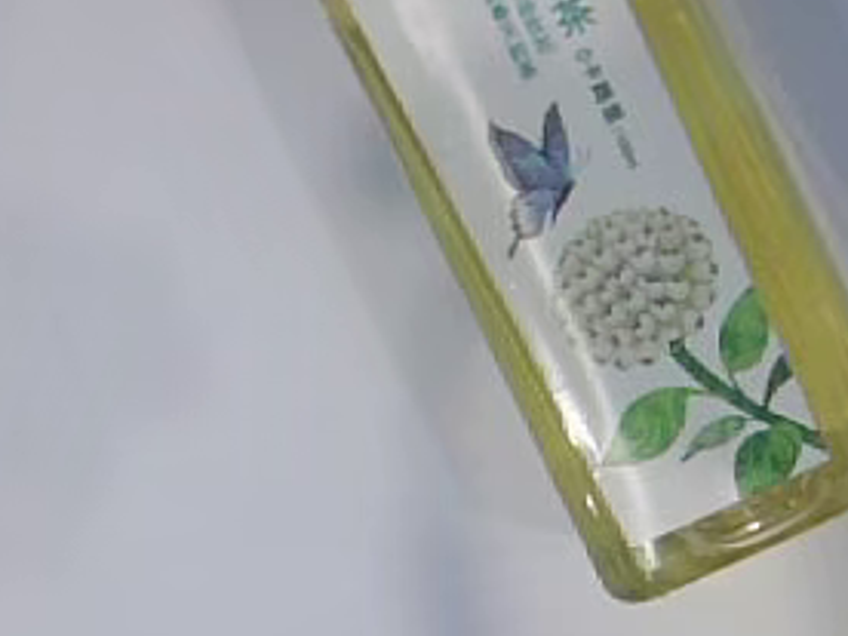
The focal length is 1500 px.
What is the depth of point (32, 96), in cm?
32.7
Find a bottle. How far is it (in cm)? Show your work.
Location: (600, 207)
Endpoints: (409, 178), (718, 28)
Size in the image = √((718 - 409)² + (178 - 28)²) = 343 px
True size ≈ 5.8 cm
Depth = focal length × true size / size in the image = 1500 × 5.8 / 343 = 25.4 cm
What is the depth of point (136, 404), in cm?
32.7
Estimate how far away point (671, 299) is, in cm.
24.3
